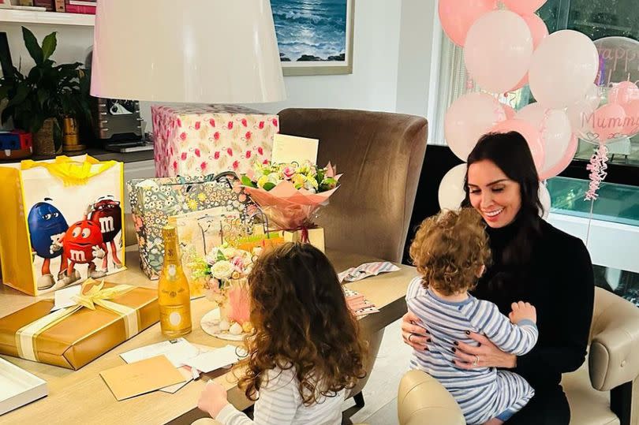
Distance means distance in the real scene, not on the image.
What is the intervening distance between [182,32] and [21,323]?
2.39 ft

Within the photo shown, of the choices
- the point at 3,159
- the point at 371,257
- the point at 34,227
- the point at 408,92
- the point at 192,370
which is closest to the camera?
the point at 192,370

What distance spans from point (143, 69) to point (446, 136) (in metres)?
1.73

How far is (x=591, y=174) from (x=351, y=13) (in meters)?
1.89

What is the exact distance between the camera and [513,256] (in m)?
1.60

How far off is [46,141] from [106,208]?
1.08m

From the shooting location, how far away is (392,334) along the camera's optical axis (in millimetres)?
3193

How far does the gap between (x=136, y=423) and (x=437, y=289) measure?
72cm

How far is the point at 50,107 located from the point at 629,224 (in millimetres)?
3936

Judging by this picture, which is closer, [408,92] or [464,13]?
[464,13]

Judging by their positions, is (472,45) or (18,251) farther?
(472,45)

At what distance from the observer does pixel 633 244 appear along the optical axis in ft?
14.2

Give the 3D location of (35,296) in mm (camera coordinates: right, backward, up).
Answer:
(-717, -1516, -211)

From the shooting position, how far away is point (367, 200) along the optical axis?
231 centimetres

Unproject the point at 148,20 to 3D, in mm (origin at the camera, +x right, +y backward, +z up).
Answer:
(-304, -1066, 341)

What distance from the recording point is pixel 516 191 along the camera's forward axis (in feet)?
5.20

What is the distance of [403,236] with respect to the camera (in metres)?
2.24

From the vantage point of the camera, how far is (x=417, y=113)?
4.68 meters

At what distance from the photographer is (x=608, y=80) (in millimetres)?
3029

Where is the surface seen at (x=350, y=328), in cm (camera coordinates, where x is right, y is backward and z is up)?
(6, -116, -22)

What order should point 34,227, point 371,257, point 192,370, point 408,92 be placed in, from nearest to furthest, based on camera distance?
point 192,370 → point 34,227 → point 371,257 → point 408,92

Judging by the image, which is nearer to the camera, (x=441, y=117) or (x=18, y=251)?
(x=18, y=251)

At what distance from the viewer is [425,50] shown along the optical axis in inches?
180
